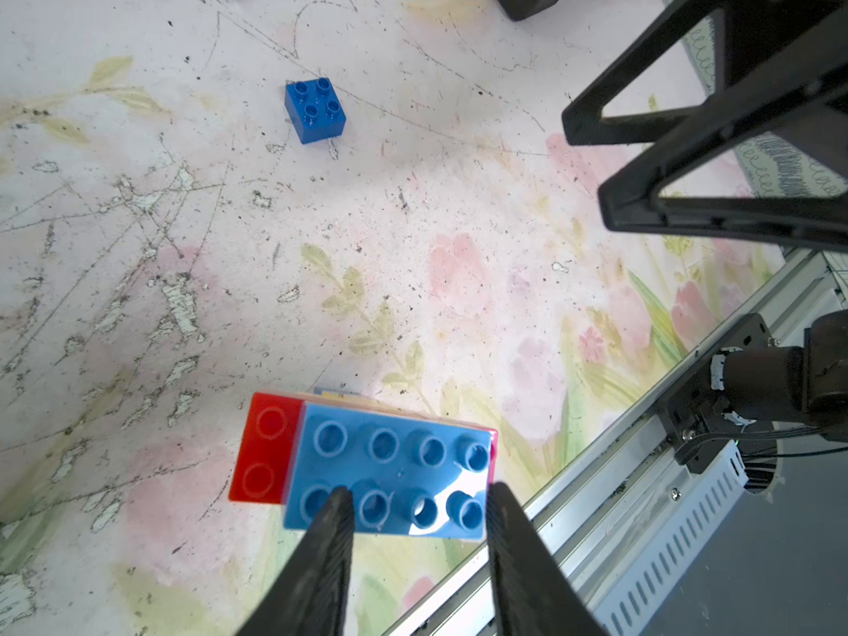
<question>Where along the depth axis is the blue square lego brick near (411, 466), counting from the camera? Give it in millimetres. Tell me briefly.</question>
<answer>112 mm from the camera.</answer>
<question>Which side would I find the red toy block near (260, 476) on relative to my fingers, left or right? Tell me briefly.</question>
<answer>For the red toy block near (260, 476), it's left.</answer>
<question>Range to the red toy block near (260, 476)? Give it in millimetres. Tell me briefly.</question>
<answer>I'd say 119 mm.</answer>
